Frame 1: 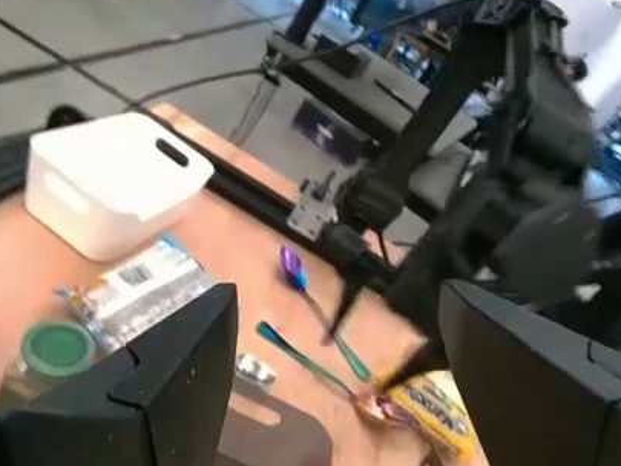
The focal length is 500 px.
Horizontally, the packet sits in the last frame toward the left.
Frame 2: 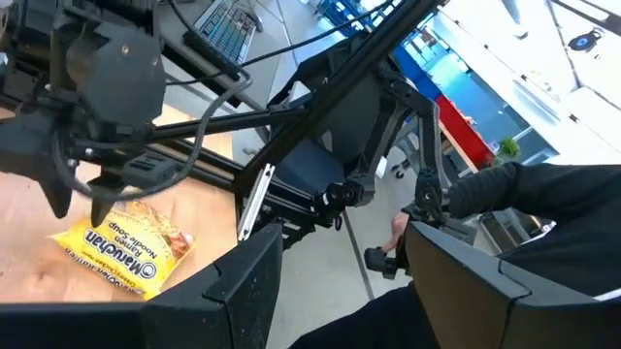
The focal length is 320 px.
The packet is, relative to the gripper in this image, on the left.
